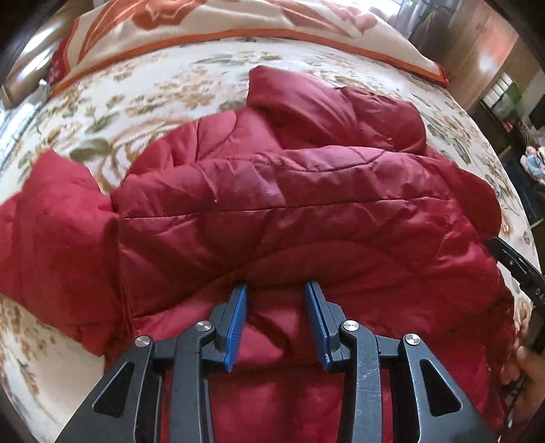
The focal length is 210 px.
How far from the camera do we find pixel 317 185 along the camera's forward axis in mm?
104

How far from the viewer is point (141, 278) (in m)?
0.10

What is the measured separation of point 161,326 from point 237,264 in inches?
2.19

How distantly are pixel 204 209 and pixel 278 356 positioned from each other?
8.4cm

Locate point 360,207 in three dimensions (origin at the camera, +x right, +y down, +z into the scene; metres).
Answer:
(0.047, -0.013, 0.106)

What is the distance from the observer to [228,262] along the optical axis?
0.357 feet

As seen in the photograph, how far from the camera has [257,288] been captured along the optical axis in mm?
115

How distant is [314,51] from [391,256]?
0.58 m

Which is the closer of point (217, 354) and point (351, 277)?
point (217, 354)

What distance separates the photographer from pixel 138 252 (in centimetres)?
9.5

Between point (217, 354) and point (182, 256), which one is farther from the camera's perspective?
point (182, 256)

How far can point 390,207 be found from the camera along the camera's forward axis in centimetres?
10.7

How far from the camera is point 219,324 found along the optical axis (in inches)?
3.14

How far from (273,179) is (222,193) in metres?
0.03

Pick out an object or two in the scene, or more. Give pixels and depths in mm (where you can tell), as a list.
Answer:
- red quilted puffer jacket (272,211): 103 mm
- floral bedspread (136,99)

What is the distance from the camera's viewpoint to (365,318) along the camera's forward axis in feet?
0.36

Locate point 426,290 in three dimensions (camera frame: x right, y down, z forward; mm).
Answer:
(97, 38, 106)
